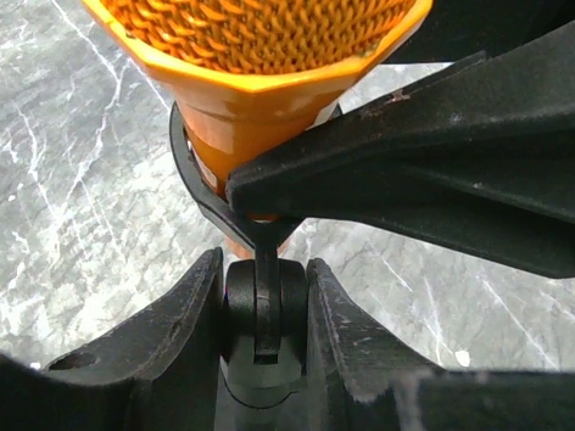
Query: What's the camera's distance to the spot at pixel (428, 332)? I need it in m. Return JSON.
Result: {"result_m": 0.321}
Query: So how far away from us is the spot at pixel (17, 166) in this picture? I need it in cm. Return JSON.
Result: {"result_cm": 36.3}
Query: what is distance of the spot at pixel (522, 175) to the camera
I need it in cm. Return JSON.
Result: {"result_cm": 9.5}
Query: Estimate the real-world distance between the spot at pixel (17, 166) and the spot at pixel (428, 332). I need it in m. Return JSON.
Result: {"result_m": 0.295}
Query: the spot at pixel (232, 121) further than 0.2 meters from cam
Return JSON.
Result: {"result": false}
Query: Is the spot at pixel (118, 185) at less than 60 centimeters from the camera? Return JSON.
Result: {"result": true}
